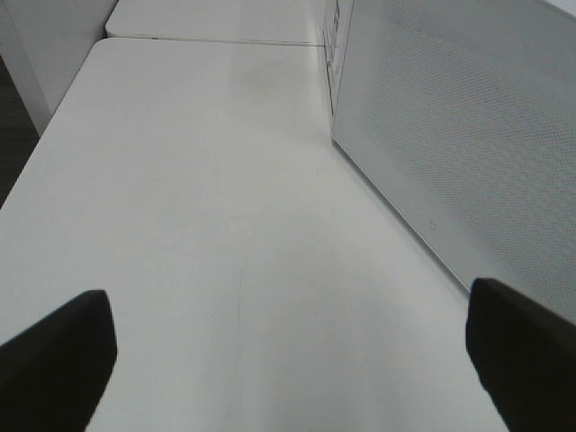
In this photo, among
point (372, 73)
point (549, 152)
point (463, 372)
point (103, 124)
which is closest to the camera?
point (549, 152)

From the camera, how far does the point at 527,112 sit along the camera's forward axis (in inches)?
11.57

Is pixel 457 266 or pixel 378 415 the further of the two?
pixel 457 266

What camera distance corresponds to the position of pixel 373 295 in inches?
15.82

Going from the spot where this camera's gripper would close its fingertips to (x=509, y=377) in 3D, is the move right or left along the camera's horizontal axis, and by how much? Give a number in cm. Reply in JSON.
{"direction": "right", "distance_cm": 5.1}

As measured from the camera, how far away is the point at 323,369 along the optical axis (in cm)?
35.4

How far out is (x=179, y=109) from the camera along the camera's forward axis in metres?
0.568

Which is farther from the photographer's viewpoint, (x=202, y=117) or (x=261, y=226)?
(x=202, y=117)

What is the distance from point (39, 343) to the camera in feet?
0.294

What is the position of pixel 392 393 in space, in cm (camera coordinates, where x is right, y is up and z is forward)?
(8.2, -15.2, 34.4)

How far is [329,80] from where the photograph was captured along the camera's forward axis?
0.605m

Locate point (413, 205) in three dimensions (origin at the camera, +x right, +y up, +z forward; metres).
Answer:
(0.124, -0.009, 0.435)

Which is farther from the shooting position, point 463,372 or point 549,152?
point 463,372

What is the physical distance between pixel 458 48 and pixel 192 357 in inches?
12.28

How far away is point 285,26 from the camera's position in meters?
0.727

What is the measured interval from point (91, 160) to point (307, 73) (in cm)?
31.6

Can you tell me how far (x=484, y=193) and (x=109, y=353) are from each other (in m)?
0.309

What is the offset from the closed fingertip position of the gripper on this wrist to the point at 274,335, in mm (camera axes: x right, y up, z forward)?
(-9, -84, 250)

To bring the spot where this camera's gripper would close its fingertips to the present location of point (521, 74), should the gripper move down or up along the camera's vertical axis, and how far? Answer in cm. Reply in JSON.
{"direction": "up", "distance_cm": 11.1}

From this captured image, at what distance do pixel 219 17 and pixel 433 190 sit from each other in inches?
19.77

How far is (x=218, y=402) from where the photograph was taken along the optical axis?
1.092 ft

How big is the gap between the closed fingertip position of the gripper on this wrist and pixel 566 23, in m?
0.245

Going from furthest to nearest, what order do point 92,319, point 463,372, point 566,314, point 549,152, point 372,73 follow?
point 372,73
point 463,372
point 566,314
point 549,152
point 92,319

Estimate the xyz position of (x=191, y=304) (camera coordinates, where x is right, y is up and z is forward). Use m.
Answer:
(-0.082, -0.094, 0.386)

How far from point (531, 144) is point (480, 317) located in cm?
22.6

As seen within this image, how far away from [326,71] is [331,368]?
431 millimetres

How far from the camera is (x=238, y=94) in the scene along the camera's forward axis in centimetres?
59.6
